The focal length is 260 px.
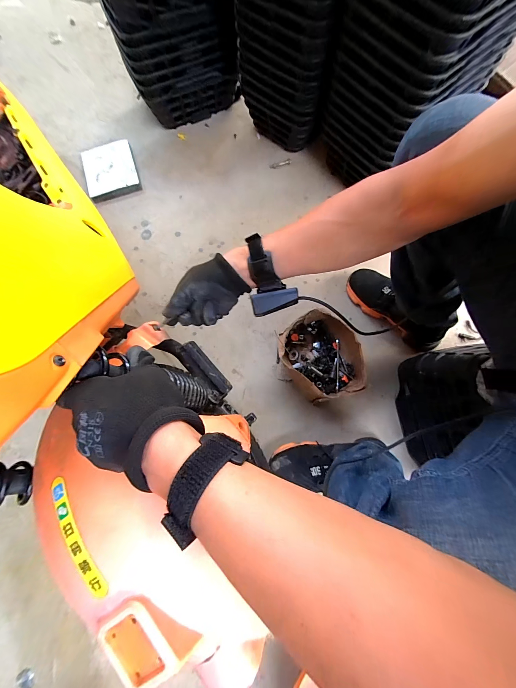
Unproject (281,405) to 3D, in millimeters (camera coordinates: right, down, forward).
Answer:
(59, 151, 641)

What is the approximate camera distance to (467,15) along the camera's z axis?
1.292 ft

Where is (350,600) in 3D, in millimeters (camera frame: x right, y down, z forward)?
(40, 110, 111)

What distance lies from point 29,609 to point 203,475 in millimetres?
787

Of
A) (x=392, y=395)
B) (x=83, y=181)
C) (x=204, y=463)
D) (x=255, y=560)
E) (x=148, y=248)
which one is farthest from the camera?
(x=83, y=181)

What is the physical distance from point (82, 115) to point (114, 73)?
0.249 meters

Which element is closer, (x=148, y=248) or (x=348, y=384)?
(x=348, y=384)

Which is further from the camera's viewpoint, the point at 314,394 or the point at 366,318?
the point at 366,318

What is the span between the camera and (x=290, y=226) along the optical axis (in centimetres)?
34.2

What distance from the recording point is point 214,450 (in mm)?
176

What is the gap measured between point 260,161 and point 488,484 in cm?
95.1

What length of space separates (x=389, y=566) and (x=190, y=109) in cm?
114.0

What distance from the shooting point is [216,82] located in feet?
2.577

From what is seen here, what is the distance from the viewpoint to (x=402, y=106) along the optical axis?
0.527 metres

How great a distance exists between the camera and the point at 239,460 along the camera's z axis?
0.177 meters

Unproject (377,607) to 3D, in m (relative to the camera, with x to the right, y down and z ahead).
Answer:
(0.050, 0.111, 0.109)

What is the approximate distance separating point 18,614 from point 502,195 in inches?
42.01

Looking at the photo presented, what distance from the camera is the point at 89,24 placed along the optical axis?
1.014 m

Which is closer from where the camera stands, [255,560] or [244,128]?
[255,560]

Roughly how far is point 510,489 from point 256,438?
0.469m

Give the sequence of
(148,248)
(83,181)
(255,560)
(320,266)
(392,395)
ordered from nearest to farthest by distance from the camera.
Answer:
(255,560) → (320,266) → (392,395) → (148,248) → (83,181)

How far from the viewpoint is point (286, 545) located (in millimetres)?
130

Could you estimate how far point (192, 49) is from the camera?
690 mm
